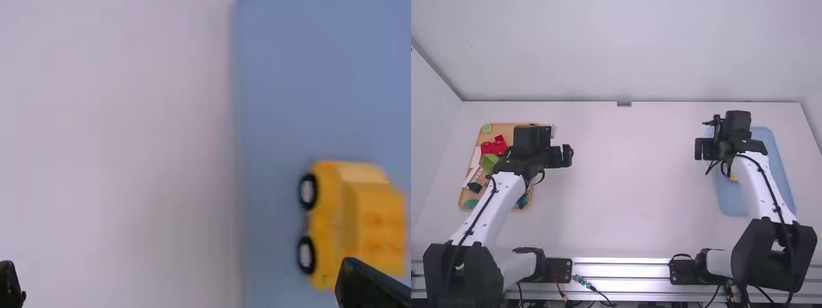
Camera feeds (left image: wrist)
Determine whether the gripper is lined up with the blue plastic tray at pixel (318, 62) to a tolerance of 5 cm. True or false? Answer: false
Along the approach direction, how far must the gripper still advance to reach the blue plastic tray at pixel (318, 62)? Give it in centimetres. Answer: roughly 21.2 cm
